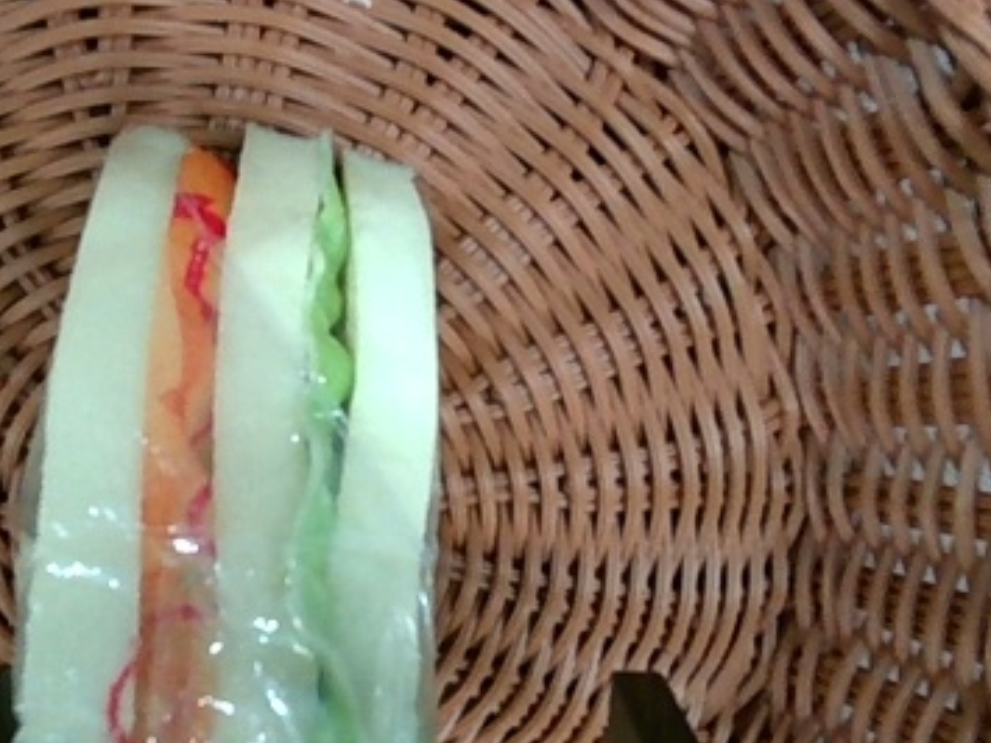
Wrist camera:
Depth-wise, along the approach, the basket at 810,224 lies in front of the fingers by 2.3cm.
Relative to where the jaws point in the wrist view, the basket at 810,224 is 7.0cm up.
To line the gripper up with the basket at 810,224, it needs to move 7.9cm to the right.
